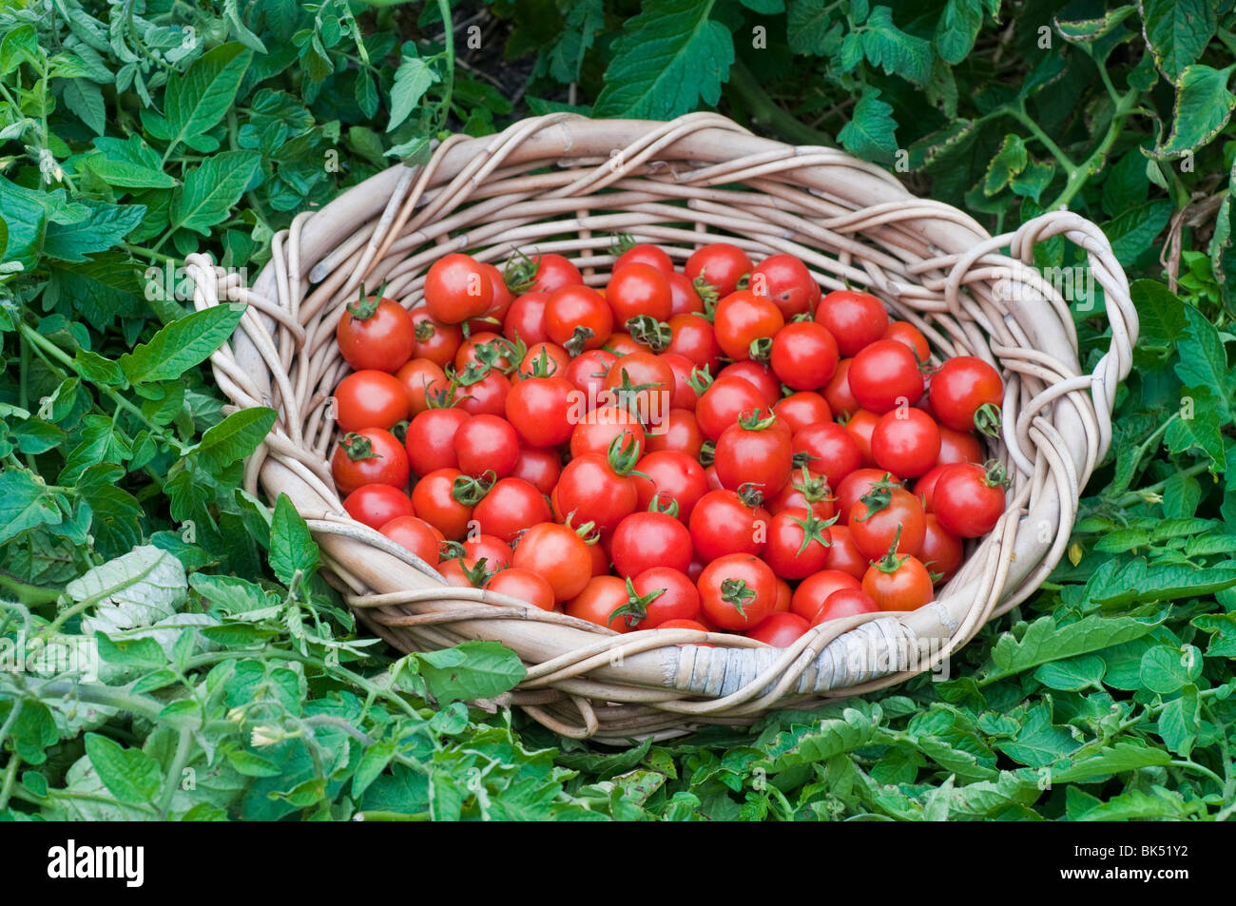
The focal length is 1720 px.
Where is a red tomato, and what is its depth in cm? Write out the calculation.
Pixel: (650, 544)
Opposite edges: (610, 547), (690, 540)
Apparent span = √((690 - 610)² + (547 - 540)²) = 80 px
True span ≈ 3.4 cm
Depth = focal length · true span / apparent span = 1720 · 3.4 / 80 = 73.1 cm
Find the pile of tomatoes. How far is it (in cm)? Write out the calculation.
Pixel: (667, 439)
Opposite edges: (337, 404), (1004, 484)
Apparent span = √((1004 - 337)² + (484 - 404)²) = 672 px
True span ≈ 30.9 cm
Depth = focal length · true span / apparent span = 1720 · 30.9 / 672 = 79.1 cm
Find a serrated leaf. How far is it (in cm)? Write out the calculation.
Pixel: (181, 345)
Opposite edges: (125, 375), (243, 308)
Apparent span = √((243 - 125)² + (375 - 308)²) = 136 px
True span ≈ 5.4 cm
Depth = focal length · true span / apparent span = 1720 · 5.4 / 136 = 68.3 cm
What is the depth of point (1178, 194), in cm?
83.2
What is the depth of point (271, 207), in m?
0.805
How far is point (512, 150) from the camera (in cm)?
82.5
